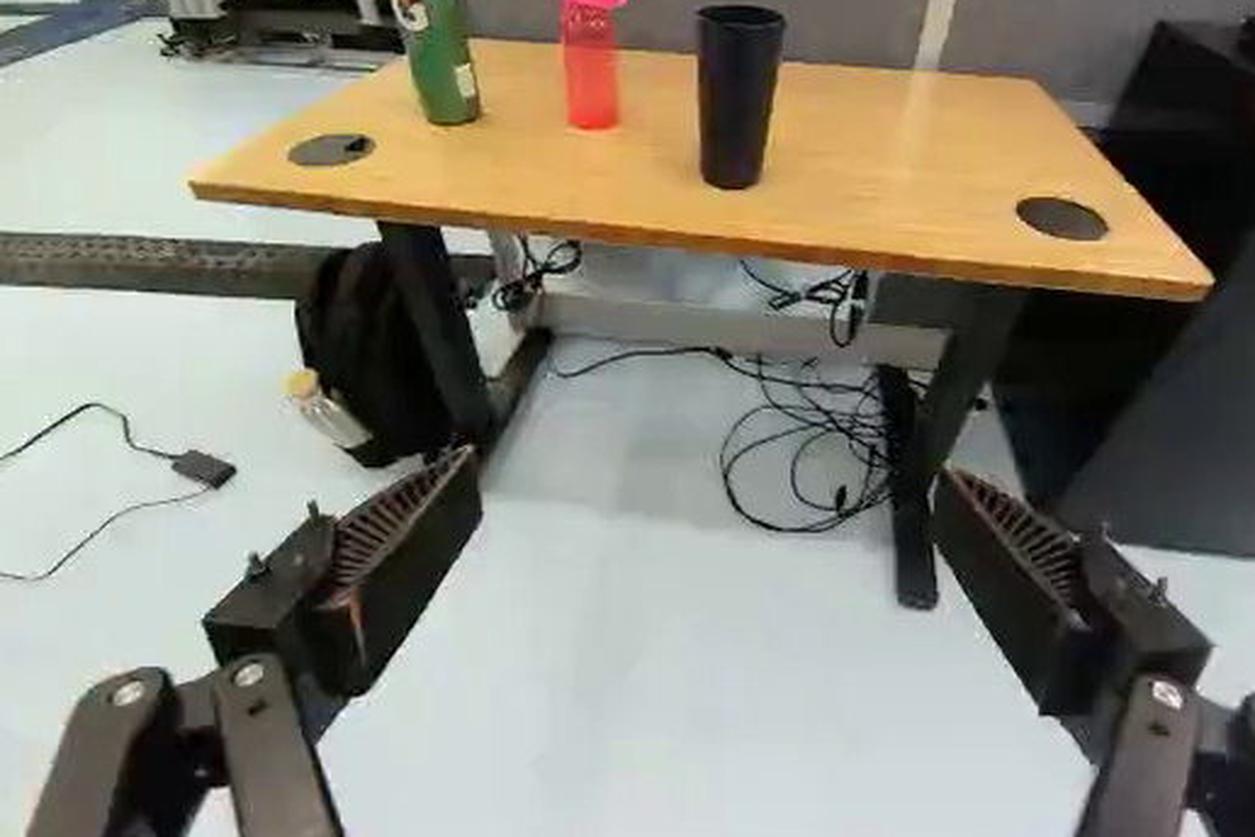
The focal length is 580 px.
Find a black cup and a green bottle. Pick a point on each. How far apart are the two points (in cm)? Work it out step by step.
Black cup: pixel (735, 98), depth ≈ 57.4 cm
Green bottle: pixel (431, 30), depth ≈ 68.7 cm
Gap across the image ≈ 37.9 cm
Depth gap = 68.7 - 57.4 = 11.3 cm
Straight-line distance = sqrt(gap across the image^2 + depth gap^2) = sqrt(37.9^2 + 11.3^2) = 39.5 cm
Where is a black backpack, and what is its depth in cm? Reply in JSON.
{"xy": [370, 349], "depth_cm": 107.4}
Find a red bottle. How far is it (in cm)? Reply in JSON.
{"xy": [589, 57], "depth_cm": 71.6}
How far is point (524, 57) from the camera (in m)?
1.002
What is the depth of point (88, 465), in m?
1.189
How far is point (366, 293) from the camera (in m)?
1.036
